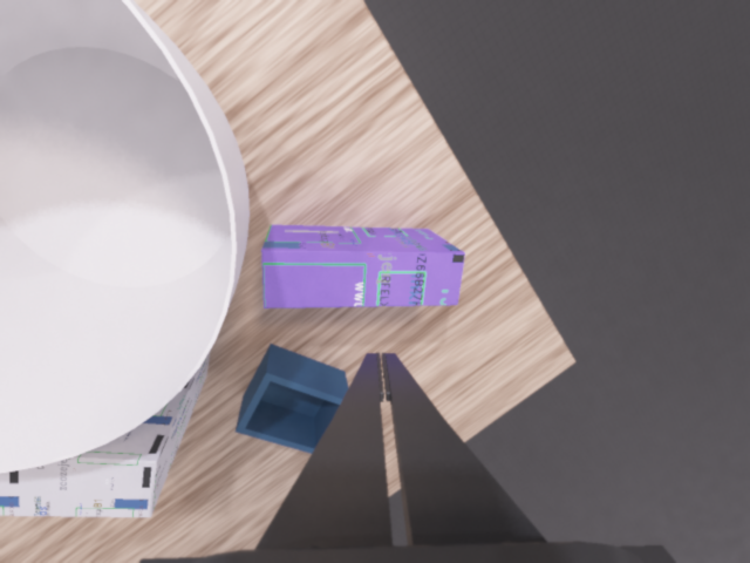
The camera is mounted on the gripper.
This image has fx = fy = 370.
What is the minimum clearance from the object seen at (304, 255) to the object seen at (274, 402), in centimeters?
6.8 cm.

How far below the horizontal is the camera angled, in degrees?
67°.

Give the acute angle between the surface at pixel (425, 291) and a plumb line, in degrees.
90°.

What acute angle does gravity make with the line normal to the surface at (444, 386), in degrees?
0°.

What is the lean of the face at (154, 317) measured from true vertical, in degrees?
11°.

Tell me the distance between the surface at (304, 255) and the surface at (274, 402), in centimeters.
18.1 cm.

